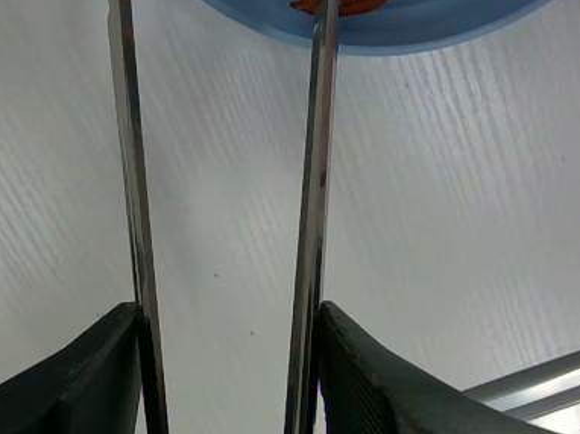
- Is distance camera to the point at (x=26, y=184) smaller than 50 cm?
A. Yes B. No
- A
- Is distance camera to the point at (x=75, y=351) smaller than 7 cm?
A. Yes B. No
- B
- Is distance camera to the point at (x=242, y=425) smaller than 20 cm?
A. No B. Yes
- A
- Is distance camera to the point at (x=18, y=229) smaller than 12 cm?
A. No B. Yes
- A
